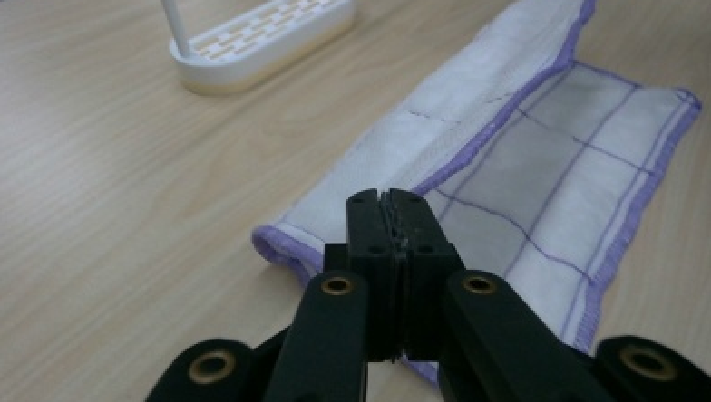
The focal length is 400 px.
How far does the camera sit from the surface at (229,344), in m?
0.060 metres.
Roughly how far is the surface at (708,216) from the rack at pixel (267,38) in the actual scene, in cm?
29.1 centimetres.
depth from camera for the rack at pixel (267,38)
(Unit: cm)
27.9 centimetres.
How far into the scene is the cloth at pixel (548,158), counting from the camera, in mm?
240 millimetres.
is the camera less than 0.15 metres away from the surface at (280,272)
No.
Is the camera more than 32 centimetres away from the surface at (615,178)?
No.
